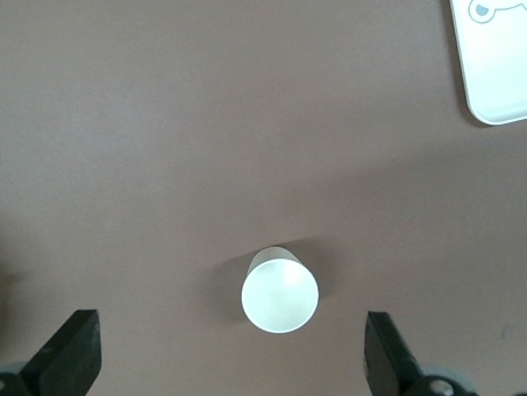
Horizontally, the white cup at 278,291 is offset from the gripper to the right.
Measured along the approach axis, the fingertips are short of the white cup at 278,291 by 28.0 centimetres.
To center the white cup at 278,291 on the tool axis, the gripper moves 2.8 centimetres to the right and 8.8 centimetres down.
